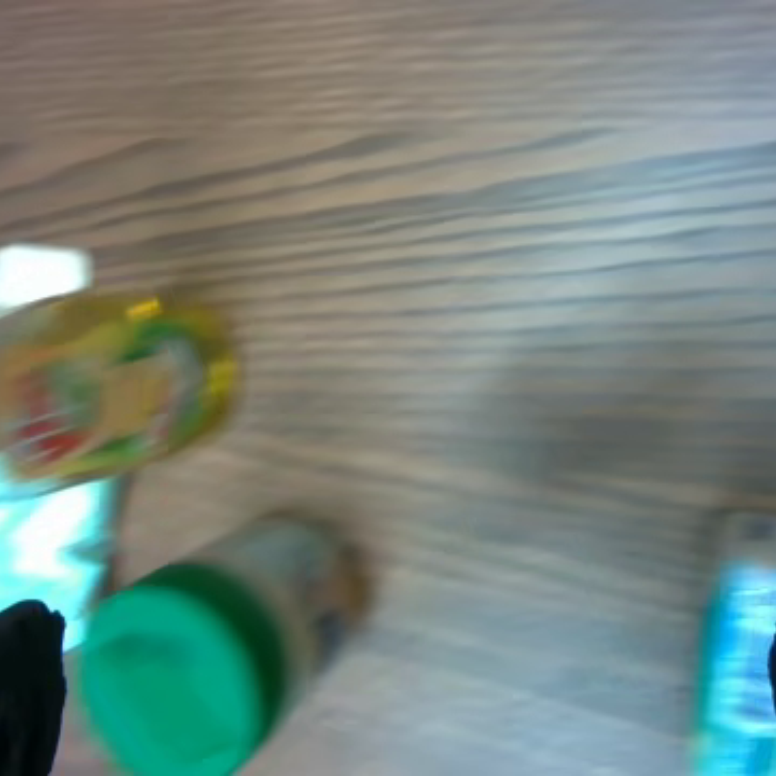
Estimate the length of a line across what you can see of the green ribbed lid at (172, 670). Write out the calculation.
Actual size: about 6.5 cm
Edges: (82, 670), (285, 670)
Size in the image = 285 - 82 = 203 px
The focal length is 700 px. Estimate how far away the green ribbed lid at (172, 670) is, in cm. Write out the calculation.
Depth = focal length * actual size / size in the image = 700 * 6.5 / 203 = 22.4 cm
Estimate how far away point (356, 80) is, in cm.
26.0
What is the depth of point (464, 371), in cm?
25.8
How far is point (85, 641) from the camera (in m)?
0.215
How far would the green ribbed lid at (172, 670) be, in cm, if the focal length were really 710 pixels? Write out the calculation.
Depth = focal length * actual size / size in the image = 710 * 6.5 / 203 = 22.7 cm
